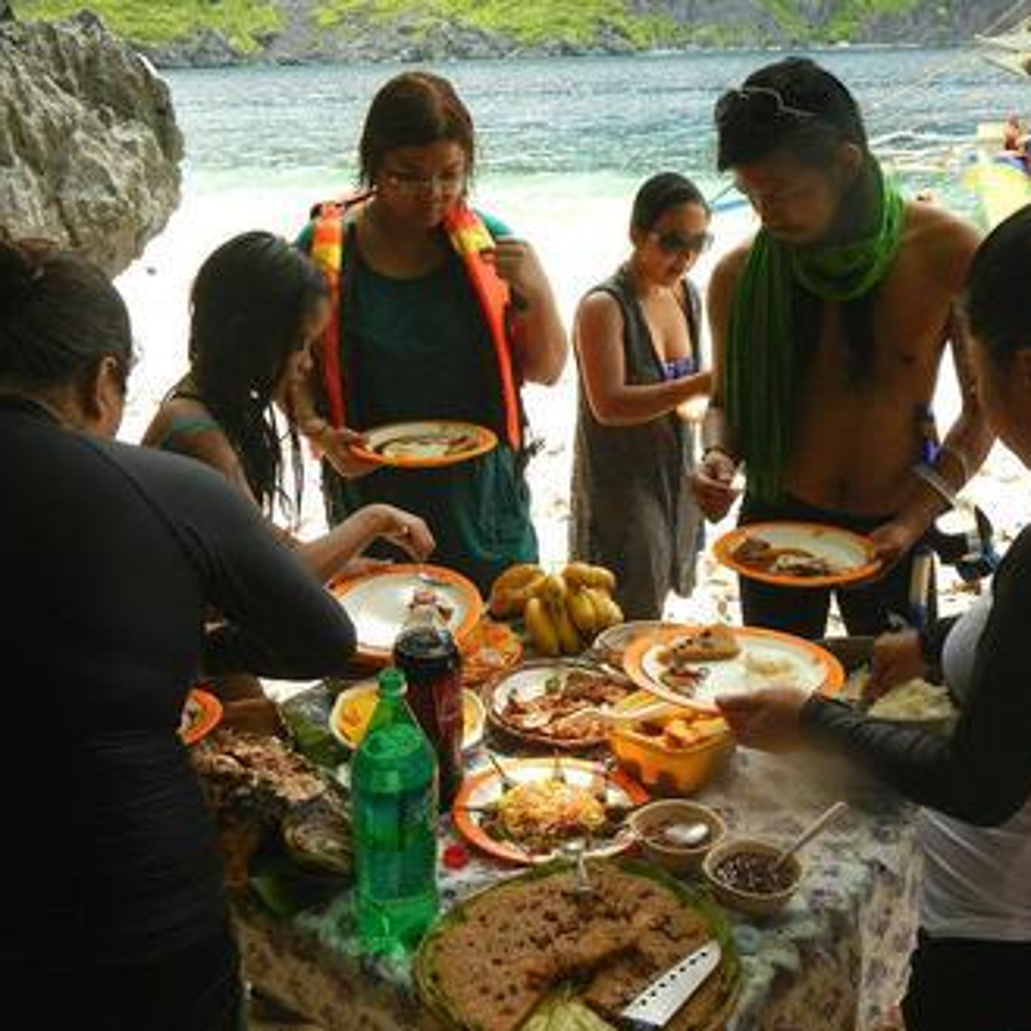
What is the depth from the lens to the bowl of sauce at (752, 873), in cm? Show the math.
Edges: (702, 873), (802, 873)
True span across the line of sight ≈ 17.1 cm
Span in pixels = 802 − 702 = 100 px
Focal length ≈ 1060 px
Distance from the camera = focal length × true span ÷ span in pixels = 1060 × 17.1 ÷ 100 = 181.3 cm
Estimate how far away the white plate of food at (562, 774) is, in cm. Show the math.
Edges: (453, 804), (642, 804)
True span across the line of sight ≈ 35.7 cm
Span in pixels = 642 − 453 = 189 px
Distance from the camera = focal length × true span ÷ span in pixels = 1060 × 35.7 ÷ 189 = 200.2 cm
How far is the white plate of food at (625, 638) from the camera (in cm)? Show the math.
Edges: (588, 656), (676, 624)
True span across the line of sight ≈ 22.7 cm
Span in pixels = √((676 − 588)² + (656 − 624)²) = 94 px
Distance from the camera = focal length × true span ÷ span in pixels = 1060 × 22.7 ÷ 94 = 256.0 cm
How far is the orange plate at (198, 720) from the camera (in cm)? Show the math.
Edges: (211, 692), (190, 746)
True span across the line of sight ≈ 12.0 cm
Span in pixels = √((211 − 190)² + (746 − 692)²) = 58 px
Distance from the camera = focal length × true span ÷ span in pixels = 1060 × 12.0 ÷ 58 = 219.3 cm
